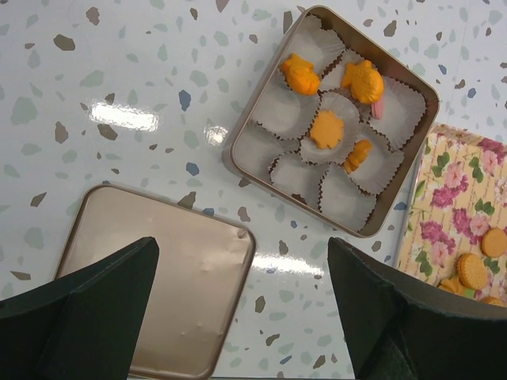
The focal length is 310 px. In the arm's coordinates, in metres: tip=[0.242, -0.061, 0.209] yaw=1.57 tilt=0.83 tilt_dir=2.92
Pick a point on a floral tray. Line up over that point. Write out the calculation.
Floral tray: at (460, 193)
Going straight down, the gripper lands at: (207, 207)
Offset right in the picture ≈ 0.341 m
Offset up in the picture ≈ 0.012 m
Picture right, in the arm's axes = (cos(yaw), sin(yaw)) = (cos(1.57), sin(1.57)) = (0.001, 1.000)
Picture up, in the arm's axes = (-sin(yaw), cos(yaw)) = (-1.000, 0.001)
Move = offset right × picture right + offset up × picture up = 0.341 × (0.001, 1.000) + 0.012 × (-1.000, 0.001) = (-0.012, 0.341) m
Target = tip + move = (0.242, -0.061) + (-0.012, 0.341) = (0.230, 0.280) m
Distance to move = √((-0.012)² + 0.341²) = 0.341 m
Lined up before the move (within 0.02 m)? 0.341 ≥ 0.02, so no
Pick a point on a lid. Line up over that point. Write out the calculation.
Lid: at (207, 252)
Going straight down, the gripper lands at: (207, 207)
Offset right in the picture ≈ -0.002 m
Offset up in the picture ≈ -0.050 m
Picture right, in the arm's axes = (cos(yaw), sin(yaw)) = (cos(1.57), sin(1.57)) = (0.001, 1.000)
Picture up, in the arm's axes = (-sin(yaw), cos(yaw)) = (-1.000, 0.001)
Move = offset right × picture right + offset up × picture up = -0.002 × (0.001, 1.000) + (-0.050) × (-1.000, 0.001) = (0.050, -0.002) m
Target = tip + move = (0.242, -0.061) + (0.050, -0.002) = (0.292, -0.063) m
Distance to move = √(0.050² + (-0.002)²) = 0.050 m
Lined up before the move (within 0.02 m)? 0.050 ≥ 0.02, so no
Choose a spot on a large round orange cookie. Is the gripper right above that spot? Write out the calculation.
Large round orange cookie: at (493, 245)
Going straight down, the gripper lands at: (207, 207)
Offset right in the picture ≈ 0.396 m
Offset up in the picture ≈ -0.061 m
Picture right, in the arm's axes = (cos(yaw), sin(yaw)) = (cos(1.57), sin(1.57)) = (0.001, 1.000)
Picture up, in the arm's axes = (-sin(yaw), cos(yaw)) = (-1.000, 0.001)
Move = offset right × picture right + offset up × picture up = 0.396 × (0.001, 1.000) + (-0.061) × (-1.000, 0.001) = (0.061, 0.396) m
Target = tip + move = (0.242, -0.061) + (0.061, 0.396) = (0.303, 0.335) m
Distance to move = √(0.061² + 0.396²) = 0.401 m
Lined up (within 0.02 m)? 0.401 ≥ 0.02, so no
